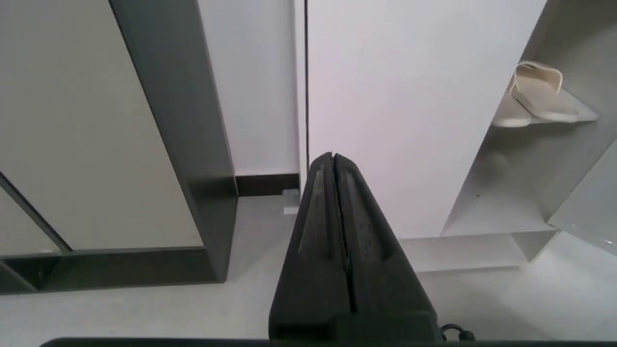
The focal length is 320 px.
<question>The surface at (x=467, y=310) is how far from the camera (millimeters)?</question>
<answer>around 539 mm</answer>
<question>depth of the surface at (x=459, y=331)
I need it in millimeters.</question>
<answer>around 515 mm</answer>
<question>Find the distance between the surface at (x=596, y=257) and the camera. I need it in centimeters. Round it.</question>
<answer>around 60 cm</answer>
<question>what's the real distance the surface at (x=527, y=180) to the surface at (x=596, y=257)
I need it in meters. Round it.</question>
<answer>around 0.24 m</answer>
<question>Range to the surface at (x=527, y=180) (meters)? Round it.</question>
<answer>around 0.54 m</answer>
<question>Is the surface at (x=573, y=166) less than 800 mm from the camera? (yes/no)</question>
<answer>yes</answer>
